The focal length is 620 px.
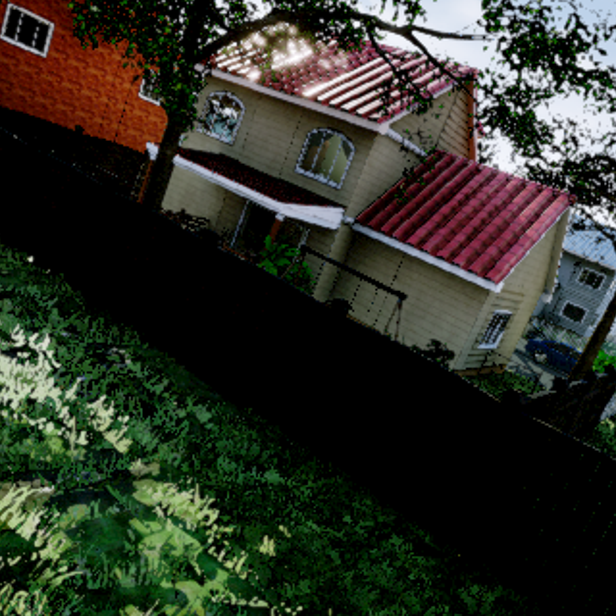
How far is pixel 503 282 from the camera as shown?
18774 mm

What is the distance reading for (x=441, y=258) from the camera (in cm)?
1868

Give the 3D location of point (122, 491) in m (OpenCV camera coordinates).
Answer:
(-2.18, 2.18, 7.26)

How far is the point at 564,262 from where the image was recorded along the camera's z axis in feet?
166

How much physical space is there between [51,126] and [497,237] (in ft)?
53.7

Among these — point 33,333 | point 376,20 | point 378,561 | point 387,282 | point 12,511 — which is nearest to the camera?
point 12,511

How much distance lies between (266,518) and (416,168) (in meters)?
16.6

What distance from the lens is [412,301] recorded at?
64.0 ft

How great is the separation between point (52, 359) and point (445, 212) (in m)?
13.8

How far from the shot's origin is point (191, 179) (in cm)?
2357

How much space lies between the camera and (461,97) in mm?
22283

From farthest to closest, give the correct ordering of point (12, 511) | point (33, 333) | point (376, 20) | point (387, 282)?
point (387, 282) > point (376, 20) > point (33, 333) > point (12, 511)

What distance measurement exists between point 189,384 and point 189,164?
1020 cm

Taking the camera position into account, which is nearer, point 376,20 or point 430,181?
point 376,20

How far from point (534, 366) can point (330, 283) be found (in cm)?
1301

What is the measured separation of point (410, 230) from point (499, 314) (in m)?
4.51

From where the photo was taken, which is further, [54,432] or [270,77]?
[270,77]

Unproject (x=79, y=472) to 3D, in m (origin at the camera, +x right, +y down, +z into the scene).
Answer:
(-2.59, 1.88, 7.02)

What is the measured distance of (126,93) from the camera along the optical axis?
3046 cm

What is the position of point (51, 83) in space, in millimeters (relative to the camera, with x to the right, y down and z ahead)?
(-11180, -9783, 27500)

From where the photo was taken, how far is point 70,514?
6.50m

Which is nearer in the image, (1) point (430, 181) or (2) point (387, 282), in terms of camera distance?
(2) point (387, 282)

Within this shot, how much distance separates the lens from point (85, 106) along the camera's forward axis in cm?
2915
